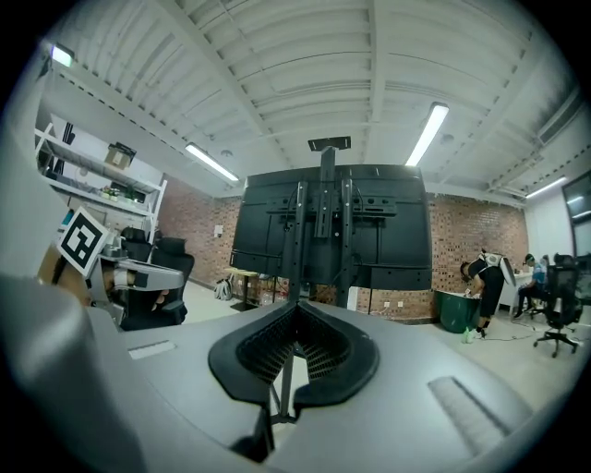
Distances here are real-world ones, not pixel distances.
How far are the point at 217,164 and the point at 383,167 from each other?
2.417 metres

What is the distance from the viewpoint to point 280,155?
2.231 meters

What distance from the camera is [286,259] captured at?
28.23 inches

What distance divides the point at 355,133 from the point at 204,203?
416.7 cm

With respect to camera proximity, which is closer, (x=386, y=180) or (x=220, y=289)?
(x=386, y=180)

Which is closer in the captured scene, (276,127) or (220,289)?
(276,127)

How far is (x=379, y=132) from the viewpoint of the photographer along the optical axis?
1.409m

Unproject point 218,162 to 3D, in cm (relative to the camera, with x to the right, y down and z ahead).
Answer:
(-132.8, -122.3, 199.9)

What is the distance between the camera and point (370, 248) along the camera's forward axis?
24.31 inches

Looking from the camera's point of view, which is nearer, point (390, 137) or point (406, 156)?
point (390, 137)

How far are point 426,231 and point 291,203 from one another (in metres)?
0.702

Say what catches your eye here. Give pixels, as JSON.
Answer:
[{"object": "wide black panel", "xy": [389, 217]}]

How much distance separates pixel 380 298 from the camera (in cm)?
204.7

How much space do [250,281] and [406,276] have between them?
277.6 cm

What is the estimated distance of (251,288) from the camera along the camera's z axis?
106.87 inches

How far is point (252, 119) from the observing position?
4.634 feet

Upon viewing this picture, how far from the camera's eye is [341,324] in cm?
7.2

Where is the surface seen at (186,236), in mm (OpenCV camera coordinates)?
(-3450, 67, 3681)
